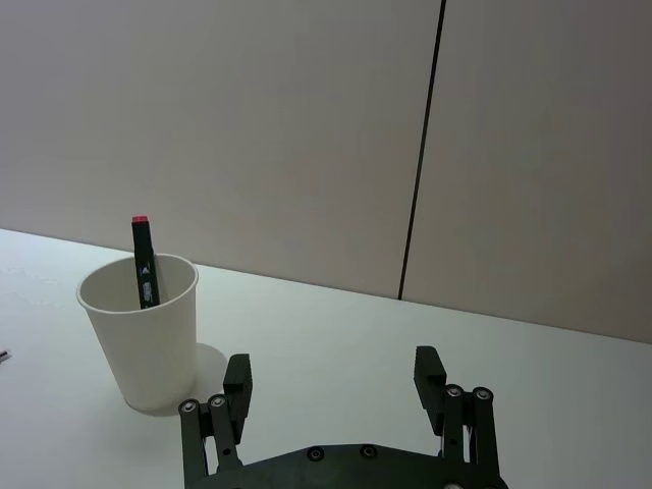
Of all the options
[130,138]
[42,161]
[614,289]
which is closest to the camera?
[614,289]

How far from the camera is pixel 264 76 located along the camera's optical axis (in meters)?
0.430

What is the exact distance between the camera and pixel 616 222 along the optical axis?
1.306 ft

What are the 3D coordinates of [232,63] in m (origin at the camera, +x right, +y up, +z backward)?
(-0.097, 0.197, -0.432)

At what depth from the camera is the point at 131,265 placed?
1.138 feet

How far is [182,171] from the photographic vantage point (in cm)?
50.8

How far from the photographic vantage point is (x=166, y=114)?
0.479 metres

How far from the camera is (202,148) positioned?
48.6cm

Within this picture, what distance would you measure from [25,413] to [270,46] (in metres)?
0.410

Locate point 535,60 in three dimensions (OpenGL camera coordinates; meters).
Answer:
(0.192, 0.167, -0.359)

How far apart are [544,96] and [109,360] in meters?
0.445

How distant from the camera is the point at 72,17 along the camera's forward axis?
1.490 feet

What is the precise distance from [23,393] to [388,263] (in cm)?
39.0

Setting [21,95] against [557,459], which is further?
[21,95]

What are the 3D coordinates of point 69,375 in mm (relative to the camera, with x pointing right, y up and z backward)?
(-240, -124, -378)

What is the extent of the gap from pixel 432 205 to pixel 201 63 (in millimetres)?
300

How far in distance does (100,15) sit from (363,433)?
515 mm

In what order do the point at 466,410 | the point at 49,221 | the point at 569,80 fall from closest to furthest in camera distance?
the point at 466,410, the point at 569,80, the point at 49,221

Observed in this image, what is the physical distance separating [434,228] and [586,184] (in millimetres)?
153

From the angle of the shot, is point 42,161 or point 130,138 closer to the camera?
point 130,138

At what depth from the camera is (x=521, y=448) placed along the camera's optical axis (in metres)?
0.329

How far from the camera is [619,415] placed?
362 millimetres

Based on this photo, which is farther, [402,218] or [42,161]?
[42,161]
